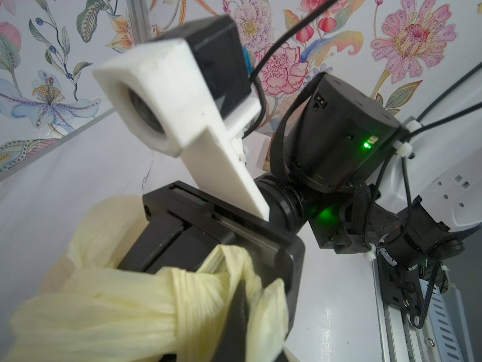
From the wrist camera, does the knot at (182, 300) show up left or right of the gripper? Left.
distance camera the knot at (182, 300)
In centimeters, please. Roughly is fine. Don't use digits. Eight centimetres.
